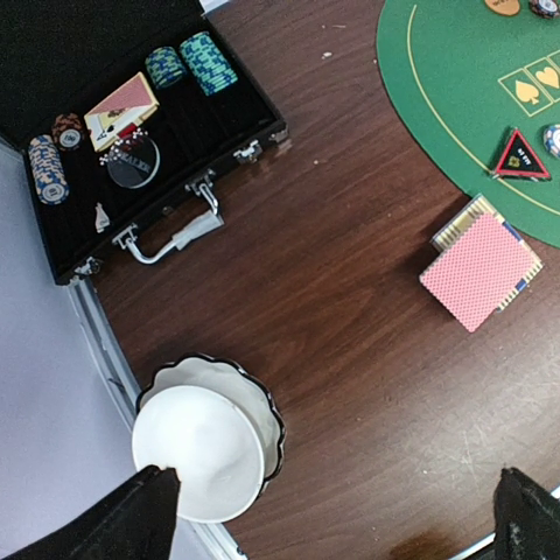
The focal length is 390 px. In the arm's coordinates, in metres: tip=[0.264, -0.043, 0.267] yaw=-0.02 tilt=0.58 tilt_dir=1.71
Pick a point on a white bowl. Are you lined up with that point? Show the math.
White bowl: at (191, 431)
Where the gripper would land: (360, 391)
Error right in the picture ≈ -0.132 m
Error up in the picture ≈ -0.031 m
Picture right, in the arm's axes = (cos(yaw), sin(yaw)) = (cos(-0.02), sin(-0.02)) = (1.000, -0.020)
Picture up, in the arm's axes = (-sin(yaw), cos(yaw)) = (0.020, 1.000)
Move = error right · picture right + error up · picture up = -0.132 · (1.000, -0.020) + (-0.031) · (0.020, 1.000) = (-0.133, -0.028) m
New position = tip + move = (0.264, -0.043) + (-0.133, -0.028) = (0.131, -0.071) m
Length of the move = √((-0.133)² + (-0.028)²) = 0.136 m
Lined up (within 0.02 m)? 0.136 ≥ 0.02, so no
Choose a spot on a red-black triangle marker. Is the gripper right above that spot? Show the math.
Red-black triangle marker: at (520, 162)
Where the gripper would land: (360, 391)
Error right in the picture ≈ 0.165 m
Error up in the picture ≈ 0.218 m
Picture right, in the arm's axes = (cos(yaw), sin(yaw)) = (cos(-0.02), sin(-0.02)) = (1.000, -0.020)
Picture up, in the arm's axes = (-sin(yaw), cos(yaw)) = (0.020, 1.000)
Move = error right · picture right + error up · picture up = 0.165 · (1.000, -0.020) + 0.218 · (0.020, 1.000) = (0.169, 0.215) m
New position = tip + move = (0.264, -0.043) + (0.169, 0.215) = (0.433, 0.172) m
Length of the move = √(0.169² + 0.215²) = 0.273 m
Lined up (within 0.02 m)? 0.273 ≥ 0.02, so no
